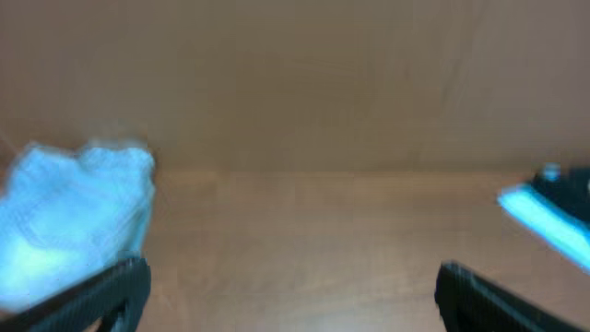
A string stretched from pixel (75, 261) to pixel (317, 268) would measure 33 centimetres.
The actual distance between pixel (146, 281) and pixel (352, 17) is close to 45 centimetres.
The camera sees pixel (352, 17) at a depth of 44 centimetres.
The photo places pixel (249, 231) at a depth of 51 centimetres.
